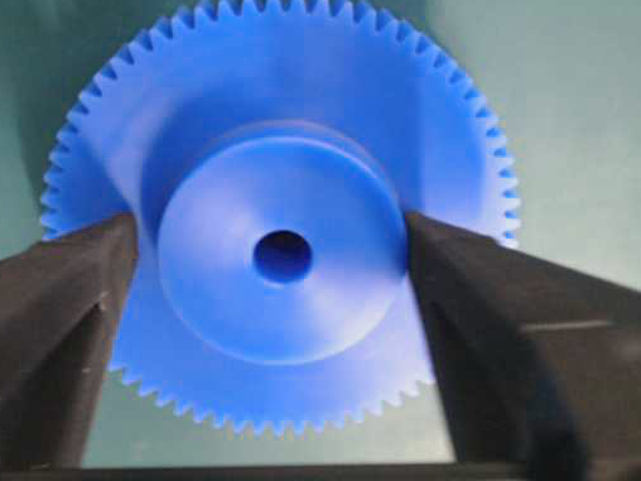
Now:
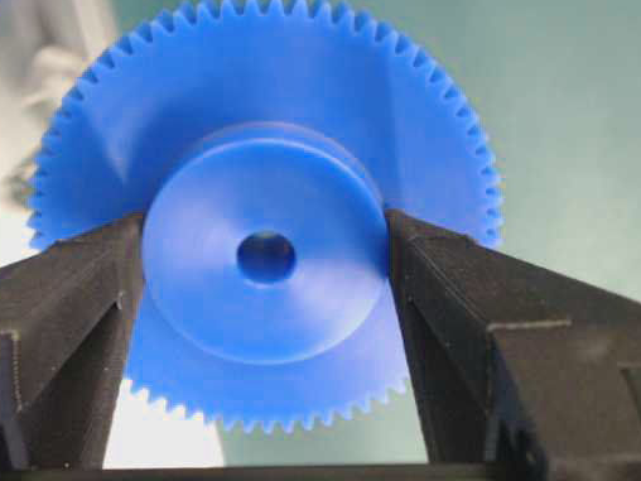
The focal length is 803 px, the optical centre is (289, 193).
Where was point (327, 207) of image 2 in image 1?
moved
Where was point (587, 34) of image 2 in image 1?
[596, 41]
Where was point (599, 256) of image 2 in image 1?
hidden
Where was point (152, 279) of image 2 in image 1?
moved
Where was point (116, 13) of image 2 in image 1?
out of view
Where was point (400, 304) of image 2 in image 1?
on the gripper
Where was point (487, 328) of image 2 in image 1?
on the gripper
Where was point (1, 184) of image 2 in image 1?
out of view
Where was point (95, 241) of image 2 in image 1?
on the gripper
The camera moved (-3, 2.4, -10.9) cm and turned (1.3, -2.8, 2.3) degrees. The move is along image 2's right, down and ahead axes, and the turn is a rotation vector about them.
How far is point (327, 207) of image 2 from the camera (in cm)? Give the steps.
Same point in image 1: it moved, so can't triangulate
Estimated depth ≈ 15.0 cm
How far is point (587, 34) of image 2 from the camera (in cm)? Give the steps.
Same point in image 1: (596, 41)
Lens distortion: small
Corrected for the turn = (596, 41) rotated by (-1.3, 2.8, -2.3) degrees = (634, 44)
Parallax in x = 634 - 587 = 47 px
Pixels from centre = 634 - 289 = 345 px
Depth = (focal length · move right - pixels from centre · move ahead) / parallax = (803 · (-3) - 345 · (-10.9)) / 47 = (-2409 - (-3760.5)) / 47 = 1351.5 / 47 = 28.8 cm
